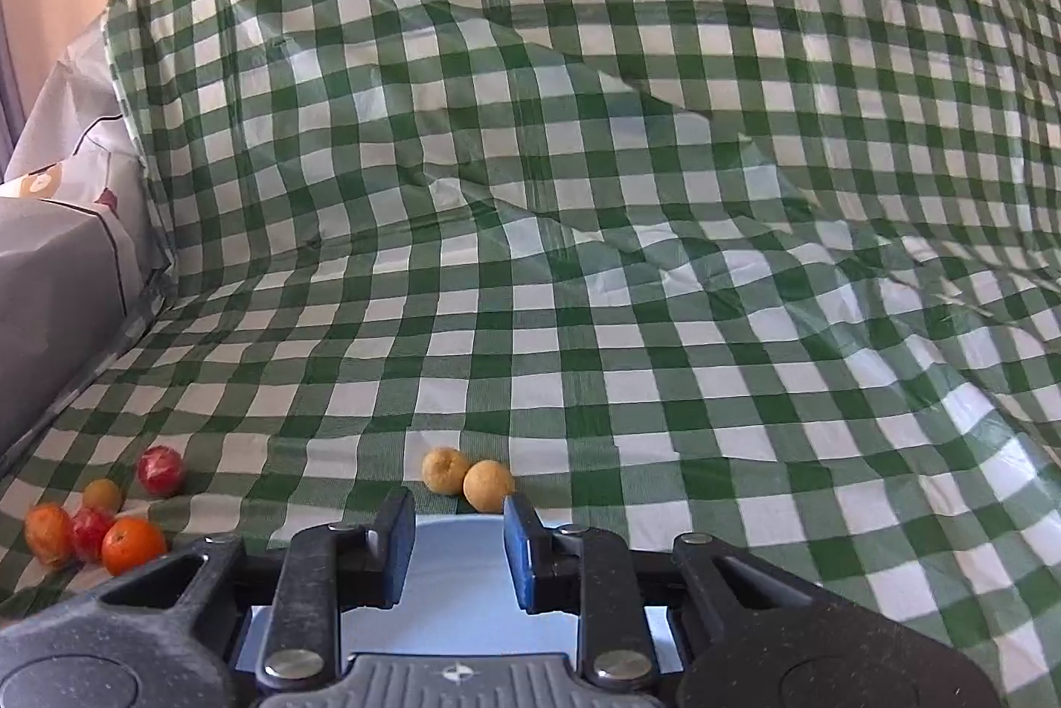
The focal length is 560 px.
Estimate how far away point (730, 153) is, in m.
0.451
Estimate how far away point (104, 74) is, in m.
0.515
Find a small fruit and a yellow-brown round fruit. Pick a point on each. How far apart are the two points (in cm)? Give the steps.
Small fruit: pixel (132, 540), depth ≈ 25.0 cm
Yellow-brown round fruit: pixel (443, 470), depth ≈ 29.6 cm
Difference in the image plane ≈ 16.8 cm
Depth difference = 29.6 − 25.0 = 4.6 cm
Straight-line distance = √(difference in the image plane² + depth difference²) = √(16.8² + 4.6²) = 17.4 cm
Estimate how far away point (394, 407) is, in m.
0.364
